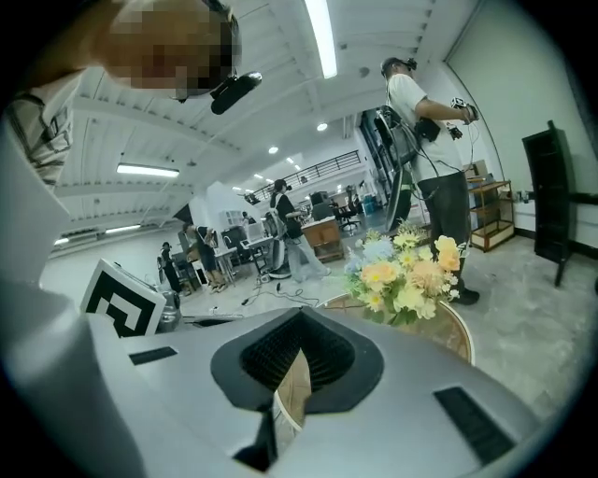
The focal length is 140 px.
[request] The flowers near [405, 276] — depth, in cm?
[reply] around 20.0 cm
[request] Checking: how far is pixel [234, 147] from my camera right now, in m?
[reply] around 2.559 m
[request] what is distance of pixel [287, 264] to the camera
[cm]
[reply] around 280.1 cm
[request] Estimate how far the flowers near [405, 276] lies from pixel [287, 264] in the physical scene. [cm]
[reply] around 267.3 cm
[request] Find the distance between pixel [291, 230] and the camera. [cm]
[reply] around 184.7 cm
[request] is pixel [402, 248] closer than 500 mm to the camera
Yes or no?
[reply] yes
